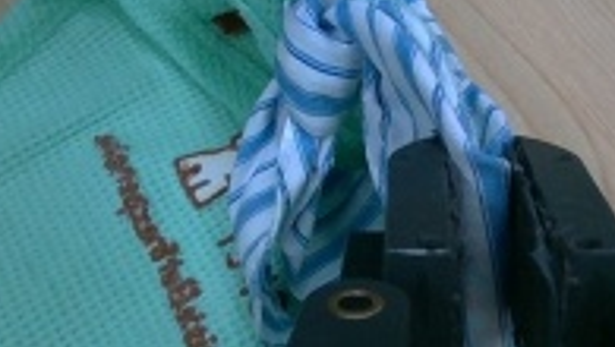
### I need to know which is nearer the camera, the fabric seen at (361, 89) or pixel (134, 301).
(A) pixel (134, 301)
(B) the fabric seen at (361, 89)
B

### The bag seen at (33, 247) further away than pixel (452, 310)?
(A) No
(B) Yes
B

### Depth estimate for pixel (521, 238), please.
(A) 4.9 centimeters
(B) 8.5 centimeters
B

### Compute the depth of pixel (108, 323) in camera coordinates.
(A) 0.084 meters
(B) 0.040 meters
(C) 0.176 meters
C

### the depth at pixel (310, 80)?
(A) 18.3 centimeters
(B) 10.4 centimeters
B

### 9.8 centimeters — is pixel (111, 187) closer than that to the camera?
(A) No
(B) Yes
A

